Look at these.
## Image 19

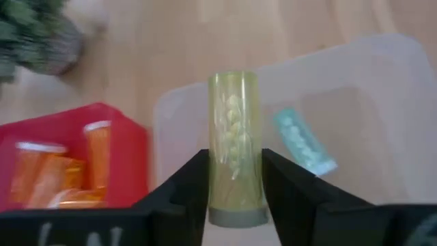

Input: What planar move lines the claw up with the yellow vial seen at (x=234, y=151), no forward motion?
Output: 4 millimetres to the left; 12 millimetres up.
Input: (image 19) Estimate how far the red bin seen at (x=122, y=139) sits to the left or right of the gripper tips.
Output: 101 millimetres to the left.
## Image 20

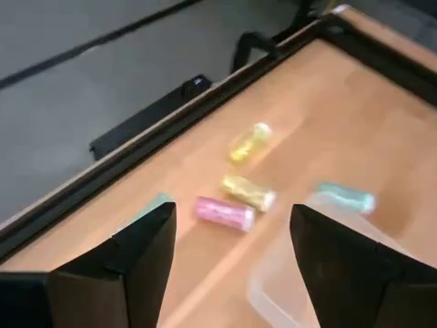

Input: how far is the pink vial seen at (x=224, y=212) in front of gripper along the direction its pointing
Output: 187 millimetres.
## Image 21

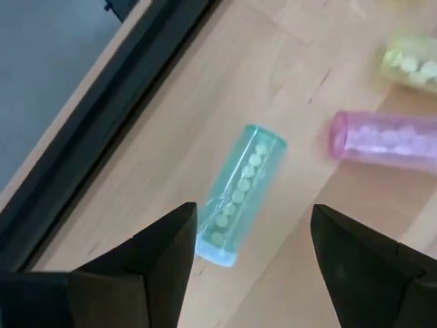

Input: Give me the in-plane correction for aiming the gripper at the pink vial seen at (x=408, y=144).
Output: 71 millimetres to the right; 20 millimetres up.
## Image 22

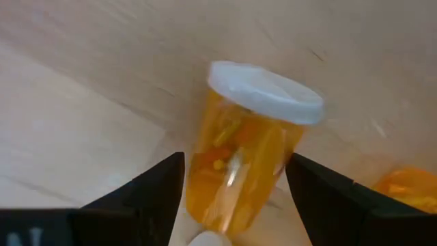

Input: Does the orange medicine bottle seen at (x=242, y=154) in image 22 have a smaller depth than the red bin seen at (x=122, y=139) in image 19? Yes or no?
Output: Yes.
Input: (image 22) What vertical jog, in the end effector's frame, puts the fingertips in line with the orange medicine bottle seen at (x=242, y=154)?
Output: 7 millimetres up.
